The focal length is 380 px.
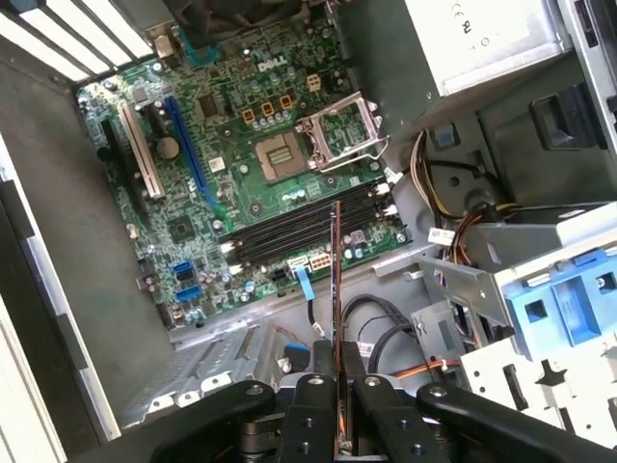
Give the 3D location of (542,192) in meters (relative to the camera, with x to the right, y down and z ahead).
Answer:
(0.193, -0.036, 0.313)

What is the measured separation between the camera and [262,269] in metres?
0.347

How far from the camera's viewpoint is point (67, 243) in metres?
0.266

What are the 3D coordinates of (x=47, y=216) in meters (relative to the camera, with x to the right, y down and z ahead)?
(-0.177, -0.013, 0.255)

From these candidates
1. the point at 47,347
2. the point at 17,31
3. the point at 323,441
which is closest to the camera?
the point at 323,441

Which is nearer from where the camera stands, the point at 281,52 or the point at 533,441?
the point at 533,441

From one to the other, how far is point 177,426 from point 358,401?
0.050 meters

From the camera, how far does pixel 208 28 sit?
28.3cm

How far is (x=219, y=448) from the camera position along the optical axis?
9.7cm

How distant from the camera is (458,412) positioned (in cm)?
9.9

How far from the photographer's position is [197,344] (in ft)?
1.179

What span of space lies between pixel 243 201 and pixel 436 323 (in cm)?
20.2

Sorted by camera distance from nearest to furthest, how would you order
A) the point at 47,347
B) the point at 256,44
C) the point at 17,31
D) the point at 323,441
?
the point at 323,441 → the point at 47,347 → the point at 17,31 → the point at 256,44

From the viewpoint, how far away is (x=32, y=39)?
27.4cm

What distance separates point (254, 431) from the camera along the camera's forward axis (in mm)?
102

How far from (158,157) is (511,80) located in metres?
0.293

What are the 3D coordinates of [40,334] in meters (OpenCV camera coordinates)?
(-0.142, 0.052, 0.199)

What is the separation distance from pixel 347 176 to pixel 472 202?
0.127 metres

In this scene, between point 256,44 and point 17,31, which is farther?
point 256,44

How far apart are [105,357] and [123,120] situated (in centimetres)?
20.5

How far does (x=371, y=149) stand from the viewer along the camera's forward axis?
1.139ft

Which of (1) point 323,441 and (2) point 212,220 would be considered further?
(2) point 212,220

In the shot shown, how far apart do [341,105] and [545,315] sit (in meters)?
0.231
